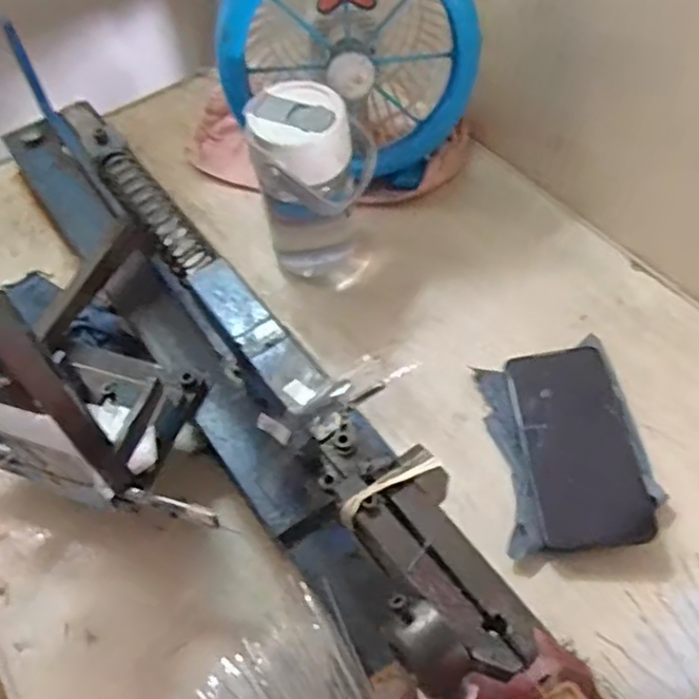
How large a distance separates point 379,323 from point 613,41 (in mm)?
297

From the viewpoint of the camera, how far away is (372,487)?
344 mm

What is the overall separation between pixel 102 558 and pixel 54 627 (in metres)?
0.055

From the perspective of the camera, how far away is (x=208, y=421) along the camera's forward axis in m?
0.506

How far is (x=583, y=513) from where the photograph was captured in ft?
1.600

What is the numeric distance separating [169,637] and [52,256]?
40.5 centimetres

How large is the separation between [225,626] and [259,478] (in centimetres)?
10.2

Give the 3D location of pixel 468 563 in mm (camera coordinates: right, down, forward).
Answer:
(79, 142, 453)

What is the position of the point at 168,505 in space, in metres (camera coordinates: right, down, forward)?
(-0.117, 0.101, 0.442)

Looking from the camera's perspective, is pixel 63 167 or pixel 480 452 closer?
pixel 480 452

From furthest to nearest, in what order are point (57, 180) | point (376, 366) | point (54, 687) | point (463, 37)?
point (57, 180) → point (463, 37) → point (54, 687) → point (376, 366)

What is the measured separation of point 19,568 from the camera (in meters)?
0.512

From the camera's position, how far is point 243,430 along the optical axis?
49.6 centimetres

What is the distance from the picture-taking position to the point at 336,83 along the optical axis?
590mm

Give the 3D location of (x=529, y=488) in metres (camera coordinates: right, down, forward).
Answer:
(0.133, 0.102, 0.505)

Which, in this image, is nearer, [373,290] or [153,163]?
[373,290]

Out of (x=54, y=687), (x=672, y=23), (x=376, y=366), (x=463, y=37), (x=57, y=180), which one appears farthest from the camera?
(x=57, y=180)

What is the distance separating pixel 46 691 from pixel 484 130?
2.035ft

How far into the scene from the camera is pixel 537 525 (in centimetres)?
48.8

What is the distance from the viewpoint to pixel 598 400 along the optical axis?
0.524 meters

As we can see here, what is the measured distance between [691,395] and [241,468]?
1.185 feet

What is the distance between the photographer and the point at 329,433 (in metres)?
0.373

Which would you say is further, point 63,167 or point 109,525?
point 63,167
